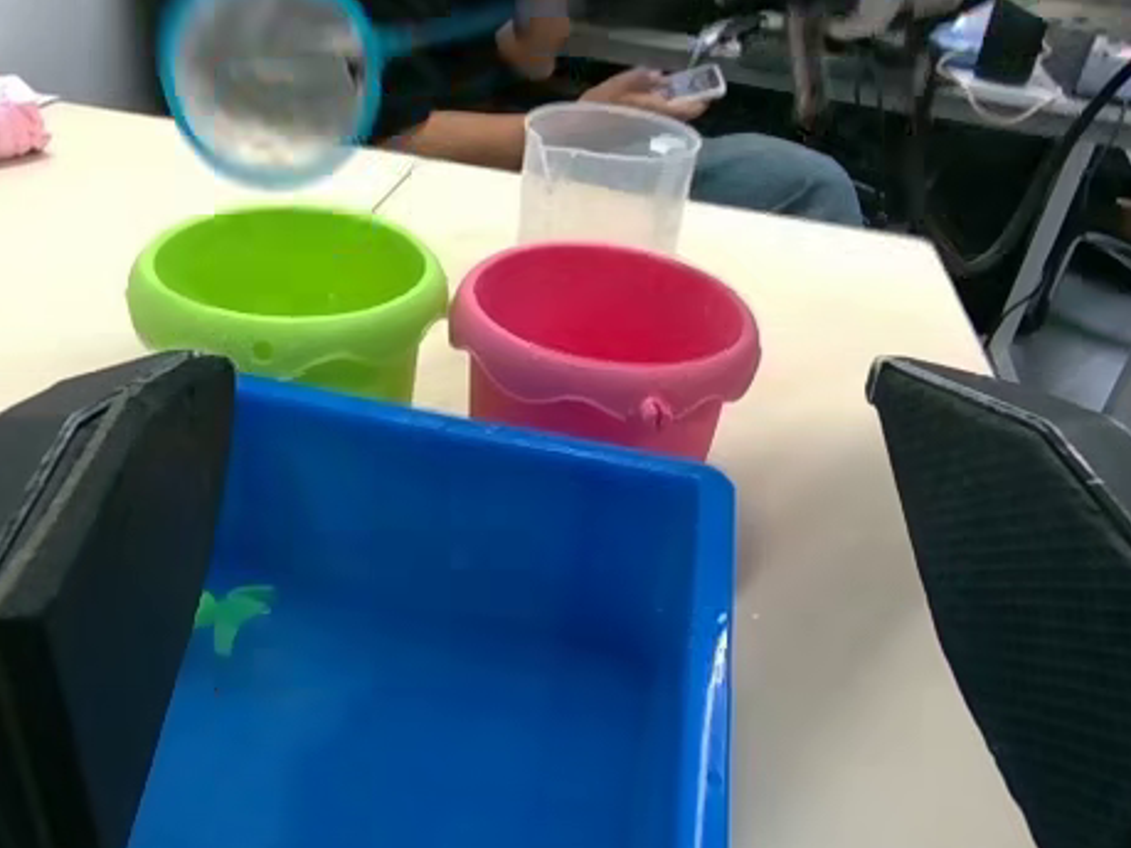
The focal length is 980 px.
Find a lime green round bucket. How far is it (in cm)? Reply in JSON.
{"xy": [301, 294], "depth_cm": 44.4}
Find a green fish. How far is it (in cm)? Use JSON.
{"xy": [225, 615], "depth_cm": 32.0}
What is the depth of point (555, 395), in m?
0.34
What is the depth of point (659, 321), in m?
0.43
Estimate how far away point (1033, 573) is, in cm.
7.3
